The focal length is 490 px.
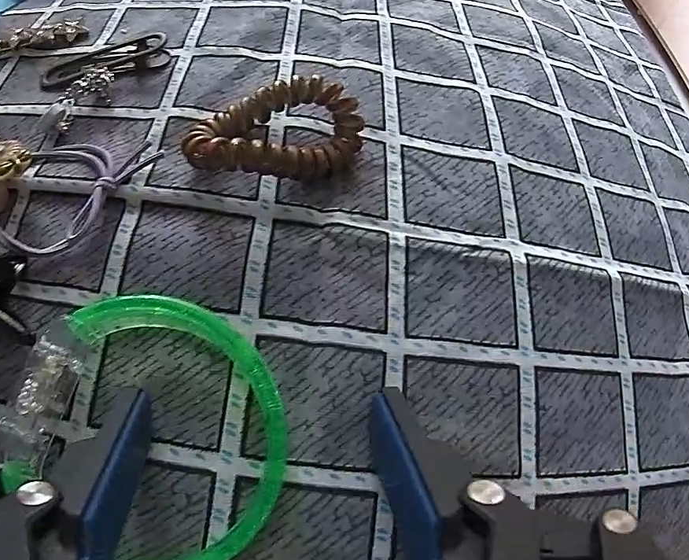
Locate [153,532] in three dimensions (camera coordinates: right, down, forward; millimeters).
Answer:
(-46, 65, 104)

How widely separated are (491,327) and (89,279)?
123 millimetres

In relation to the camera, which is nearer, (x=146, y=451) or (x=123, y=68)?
(x=146, y=451)

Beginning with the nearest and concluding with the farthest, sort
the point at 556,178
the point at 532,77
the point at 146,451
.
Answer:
1. the point at 146,451
2. the point at 556,178
3. the point at 532,77

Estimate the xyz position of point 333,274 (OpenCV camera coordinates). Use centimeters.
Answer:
(-0.3, -0.2, 14.4)

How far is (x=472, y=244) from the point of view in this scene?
0.518ft

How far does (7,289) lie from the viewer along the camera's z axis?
0.385ft

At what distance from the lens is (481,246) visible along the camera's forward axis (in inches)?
6.19

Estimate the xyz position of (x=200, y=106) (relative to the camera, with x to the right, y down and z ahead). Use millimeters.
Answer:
(-52, -65, 166)

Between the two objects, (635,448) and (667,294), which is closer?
(635,448)

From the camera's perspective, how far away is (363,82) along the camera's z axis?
183 millimetres

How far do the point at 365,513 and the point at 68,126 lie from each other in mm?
166

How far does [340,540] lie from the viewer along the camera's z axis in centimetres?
11.1

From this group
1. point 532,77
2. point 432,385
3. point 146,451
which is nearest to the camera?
point 146,451

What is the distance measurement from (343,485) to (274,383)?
0.109 feet

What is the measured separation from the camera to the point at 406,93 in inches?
7.28

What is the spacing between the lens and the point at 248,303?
0.444 ft

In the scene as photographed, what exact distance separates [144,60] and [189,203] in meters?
0.076

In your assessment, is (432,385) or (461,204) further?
(461,204)

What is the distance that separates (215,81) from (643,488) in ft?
0.704

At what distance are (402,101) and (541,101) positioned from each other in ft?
0.237

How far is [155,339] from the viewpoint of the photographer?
0.127 m

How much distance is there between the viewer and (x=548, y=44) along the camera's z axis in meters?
0.226
